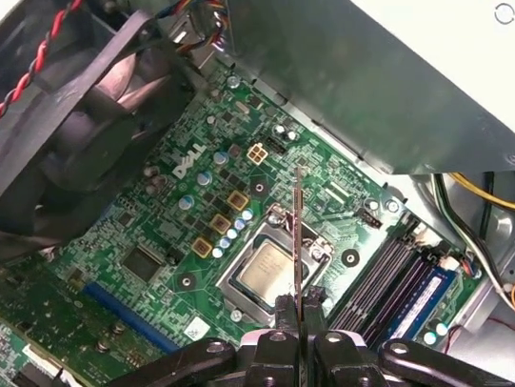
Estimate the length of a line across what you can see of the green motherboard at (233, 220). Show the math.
True span ≈ 18.2 cm
Endpoints: (70, 370), (322, 140)
Span in pixels = √((322 − 70)² + (370 − 140)²) = 341 px
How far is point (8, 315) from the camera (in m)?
0.165
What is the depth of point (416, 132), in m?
0.157
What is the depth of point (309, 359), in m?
0.110
